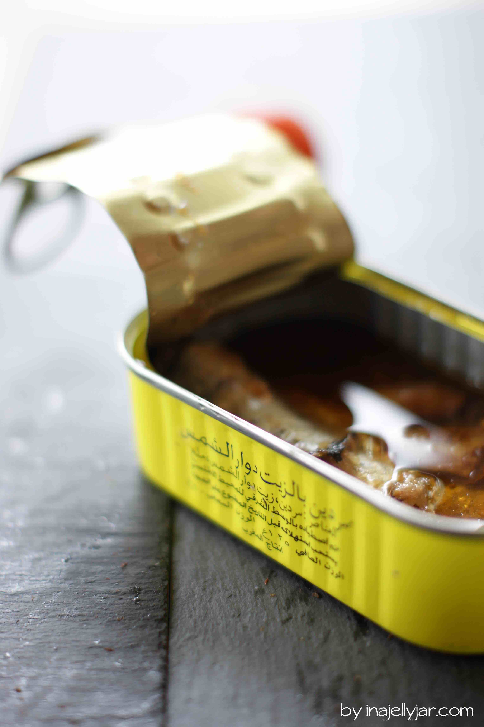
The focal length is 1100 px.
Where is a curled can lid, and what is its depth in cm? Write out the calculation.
Position in the image: (207, 210)
Edges: (12, 169), (352, 248)
Size in pixels = sqrt((352 - 12)^2 + (248 - 169)^2) = 349 px
Actual size: about 7.6 cm
Depth = focal length * actual size / size in pixels = 1100 * 7.6 / 349 = 24.0 cm
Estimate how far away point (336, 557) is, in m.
0.203
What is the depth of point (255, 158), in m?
0.253
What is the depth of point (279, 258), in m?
0.246
